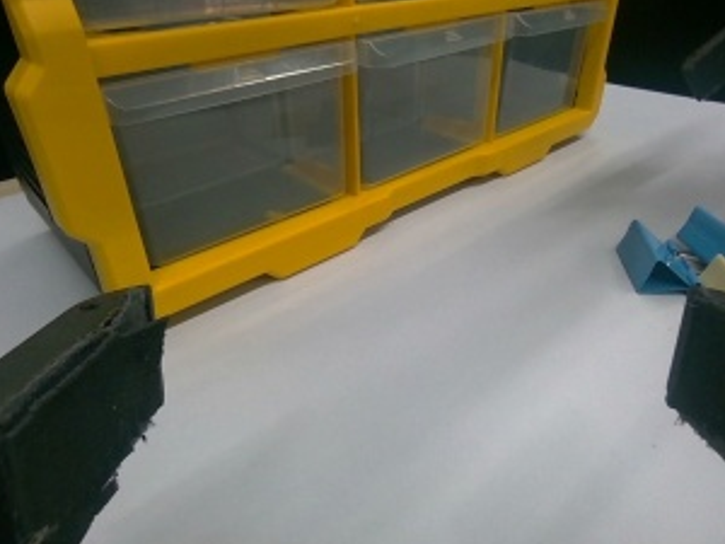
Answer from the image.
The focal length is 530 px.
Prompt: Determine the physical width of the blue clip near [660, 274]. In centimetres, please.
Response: Looks like 2.6 cm.

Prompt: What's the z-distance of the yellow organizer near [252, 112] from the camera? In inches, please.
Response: Maybe 9.1 in.

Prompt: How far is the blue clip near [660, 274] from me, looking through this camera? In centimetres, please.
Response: 25.7 cm or so.

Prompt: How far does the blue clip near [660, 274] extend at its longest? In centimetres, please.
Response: I'd put the blue clip near [660, 274] at 3.7 cm.

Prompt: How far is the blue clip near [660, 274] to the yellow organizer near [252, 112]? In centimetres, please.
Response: Around 21.0 cm.

